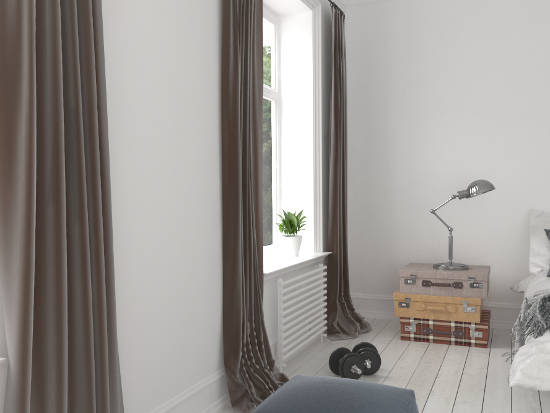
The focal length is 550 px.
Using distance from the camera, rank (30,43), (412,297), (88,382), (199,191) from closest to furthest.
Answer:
(30,43) < (88,382) < (199,191) < (412,297)

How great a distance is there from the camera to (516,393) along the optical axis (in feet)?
10.3

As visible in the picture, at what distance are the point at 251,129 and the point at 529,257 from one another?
282 centimetres

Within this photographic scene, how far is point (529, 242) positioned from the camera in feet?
15.0

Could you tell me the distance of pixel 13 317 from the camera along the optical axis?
1.57 metres

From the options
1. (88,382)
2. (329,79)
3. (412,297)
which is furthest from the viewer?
(329,79)

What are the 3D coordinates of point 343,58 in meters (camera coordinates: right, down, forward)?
(0.58, -1.25, 4.66)

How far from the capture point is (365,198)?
5.11 meters

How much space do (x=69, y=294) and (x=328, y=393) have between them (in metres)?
0.97

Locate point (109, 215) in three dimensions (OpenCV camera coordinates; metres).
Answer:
(-0.58, 0.03, 1.93)

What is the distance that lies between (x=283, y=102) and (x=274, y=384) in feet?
7.79

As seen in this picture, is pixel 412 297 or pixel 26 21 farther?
pixel 412 297

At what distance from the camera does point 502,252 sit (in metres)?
4.65

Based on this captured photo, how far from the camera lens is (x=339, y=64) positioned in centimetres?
459

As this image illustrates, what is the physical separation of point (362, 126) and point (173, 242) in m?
3.02

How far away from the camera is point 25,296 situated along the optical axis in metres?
1.56

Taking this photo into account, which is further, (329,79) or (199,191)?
(329,79)

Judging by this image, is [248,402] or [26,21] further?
[248,402]

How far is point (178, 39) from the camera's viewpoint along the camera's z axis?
2.57m

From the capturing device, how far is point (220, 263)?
294 cm

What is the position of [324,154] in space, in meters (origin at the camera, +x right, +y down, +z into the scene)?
(0.41, -0.43, 4.57)

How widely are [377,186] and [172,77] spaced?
2.93 m

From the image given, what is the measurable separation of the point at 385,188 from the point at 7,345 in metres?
3.92
